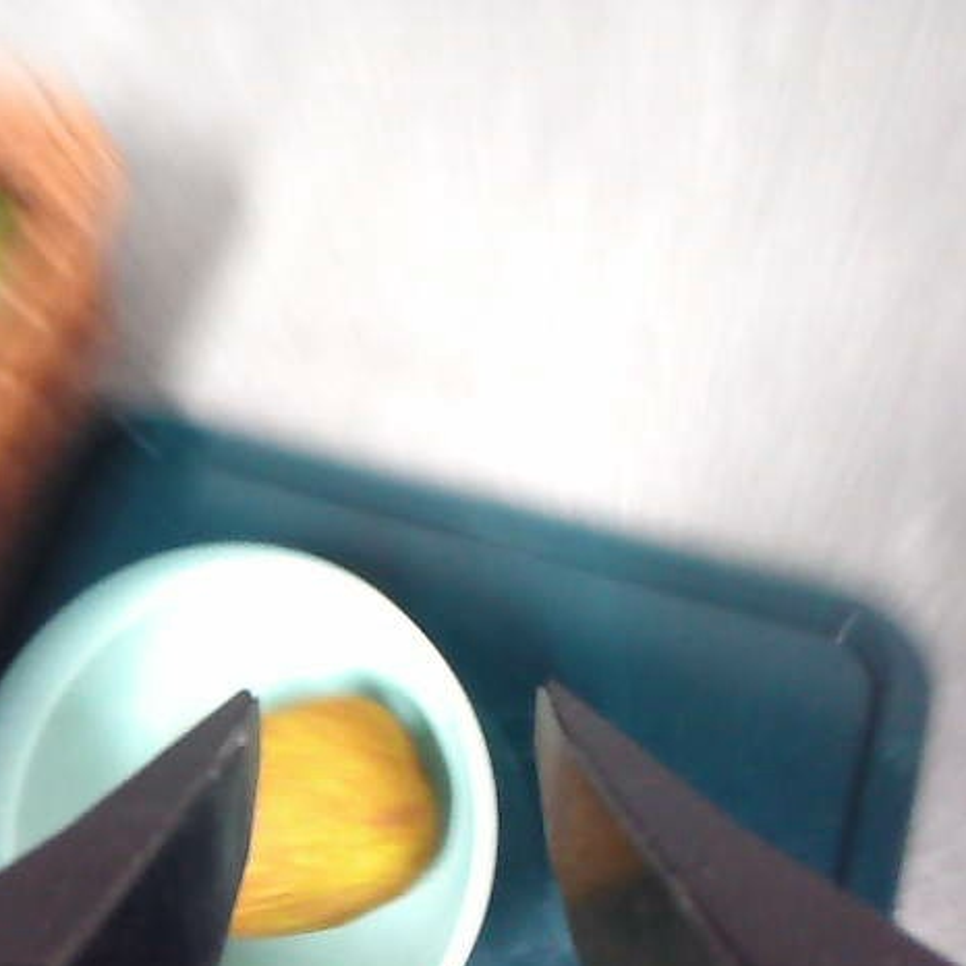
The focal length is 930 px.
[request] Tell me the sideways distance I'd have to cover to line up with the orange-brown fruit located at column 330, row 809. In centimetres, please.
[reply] It's 1.5 cm to the left.
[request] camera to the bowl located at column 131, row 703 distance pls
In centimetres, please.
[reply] 25.0 cm or so.
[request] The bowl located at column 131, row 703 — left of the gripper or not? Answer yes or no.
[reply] Yes
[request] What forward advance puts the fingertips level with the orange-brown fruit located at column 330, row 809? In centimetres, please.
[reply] 7.2 cm forward.
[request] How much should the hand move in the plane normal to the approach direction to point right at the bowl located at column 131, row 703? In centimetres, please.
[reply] Move the gripper 7.1 cm to the left and 7.0 cm down.
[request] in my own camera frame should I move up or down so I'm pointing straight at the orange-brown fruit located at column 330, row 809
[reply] Needs to go down.
